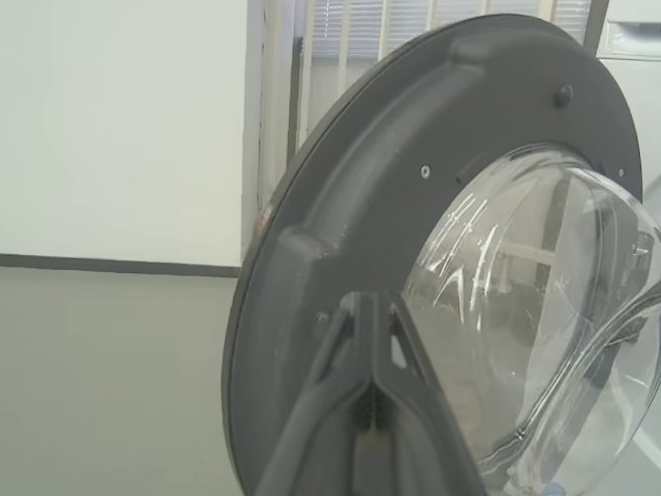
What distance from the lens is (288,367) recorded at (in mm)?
267

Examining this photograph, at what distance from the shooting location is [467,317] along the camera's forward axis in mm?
310

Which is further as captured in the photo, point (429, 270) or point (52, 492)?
point (52, 492)

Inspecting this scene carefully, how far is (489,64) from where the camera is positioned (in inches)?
12.07

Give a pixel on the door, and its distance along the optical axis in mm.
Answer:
[382,185], 279 mm

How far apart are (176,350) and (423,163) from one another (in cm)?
111.7

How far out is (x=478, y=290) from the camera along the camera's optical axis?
12.37 inches

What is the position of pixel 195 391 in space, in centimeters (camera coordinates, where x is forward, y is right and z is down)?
(112.1, -30.1, 32.5)

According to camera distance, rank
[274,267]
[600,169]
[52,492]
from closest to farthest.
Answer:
1. [274,267]
2. [600,169]
3. [52,492]

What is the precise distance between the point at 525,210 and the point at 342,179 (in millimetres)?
139

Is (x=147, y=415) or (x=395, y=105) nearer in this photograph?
(x=395, y=105)

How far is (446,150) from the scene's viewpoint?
0.30 meters

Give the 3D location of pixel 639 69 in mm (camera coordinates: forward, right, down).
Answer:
(527, 352, -204)

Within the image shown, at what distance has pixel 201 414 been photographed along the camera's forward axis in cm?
104.3

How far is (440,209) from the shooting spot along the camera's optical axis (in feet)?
1.03

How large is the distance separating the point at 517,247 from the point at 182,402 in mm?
939

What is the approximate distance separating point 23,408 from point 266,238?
1.00 m

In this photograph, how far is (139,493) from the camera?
0.82 meters
